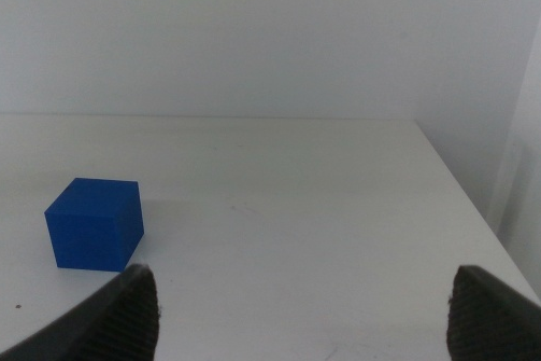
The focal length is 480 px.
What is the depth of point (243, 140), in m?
0.587
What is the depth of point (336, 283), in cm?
36.2
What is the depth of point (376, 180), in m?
0.506
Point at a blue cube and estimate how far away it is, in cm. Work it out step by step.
Pixel: (93, 214)
Edges: (47, 221), (142, 227)
Apparent span = √((142 − 47)² + (227 − 221)²) = 95 px
True span ≈ 7.4 cm
Distance from the camera = focal length × true span / apparent span = 480 × 7.4 / 95 = 37.4 cm
